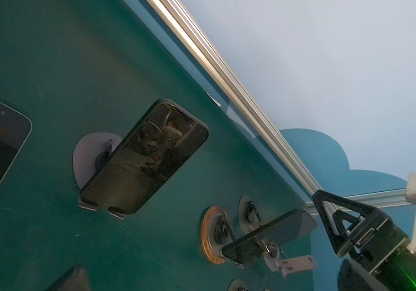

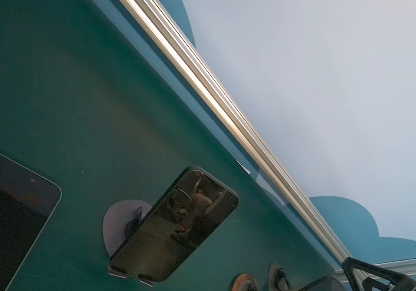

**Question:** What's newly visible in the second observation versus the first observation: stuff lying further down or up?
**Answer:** up

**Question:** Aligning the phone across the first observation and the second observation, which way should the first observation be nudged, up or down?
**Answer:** down

